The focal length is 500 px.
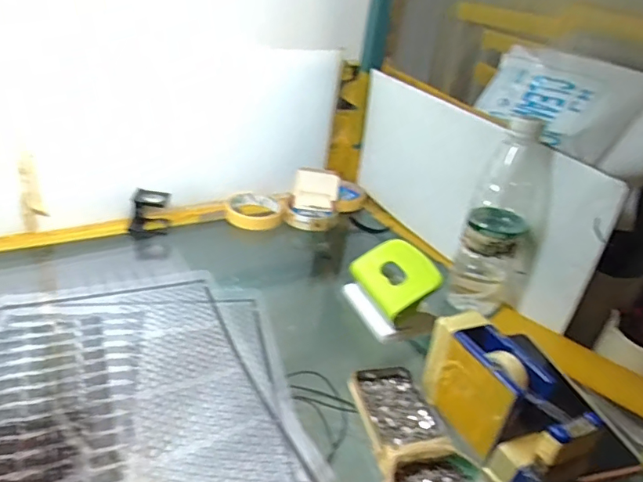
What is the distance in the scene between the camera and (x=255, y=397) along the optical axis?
0.424 meters

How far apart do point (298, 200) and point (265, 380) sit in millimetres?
404

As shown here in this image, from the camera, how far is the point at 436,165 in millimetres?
735

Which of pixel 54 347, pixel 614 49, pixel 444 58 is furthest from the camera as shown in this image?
pixel 444 58

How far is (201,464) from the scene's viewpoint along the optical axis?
0.356m

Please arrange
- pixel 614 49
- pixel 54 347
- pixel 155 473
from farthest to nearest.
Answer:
pixel 614 49 → pixel 54 347 → pixel 155 473

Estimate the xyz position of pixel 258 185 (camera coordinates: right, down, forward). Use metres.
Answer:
(-0.107, -0.093, 0.831)

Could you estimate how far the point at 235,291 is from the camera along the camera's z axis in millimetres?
587

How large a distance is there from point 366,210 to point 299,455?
1.812 ft

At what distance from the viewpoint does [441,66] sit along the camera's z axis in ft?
3.179

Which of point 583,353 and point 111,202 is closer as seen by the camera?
point 583,353

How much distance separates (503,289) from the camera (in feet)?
2.084

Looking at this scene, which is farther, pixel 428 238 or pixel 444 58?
pixel 444 58

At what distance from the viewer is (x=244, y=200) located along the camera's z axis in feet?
2.575

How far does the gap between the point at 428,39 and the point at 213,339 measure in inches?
29.45

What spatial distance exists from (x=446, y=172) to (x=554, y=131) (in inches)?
6.28

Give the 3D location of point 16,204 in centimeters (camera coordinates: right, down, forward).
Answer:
(-40.3, -4.8, 63.3)

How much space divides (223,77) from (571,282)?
0.568 metres

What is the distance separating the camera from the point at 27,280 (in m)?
0.661

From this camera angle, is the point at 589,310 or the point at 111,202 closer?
the point at 589,310

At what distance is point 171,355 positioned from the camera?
0.477m

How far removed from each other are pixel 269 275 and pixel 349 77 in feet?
1.275

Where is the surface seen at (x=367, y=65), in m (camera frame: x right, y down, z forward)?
(0.073, -0.282, 0.810)
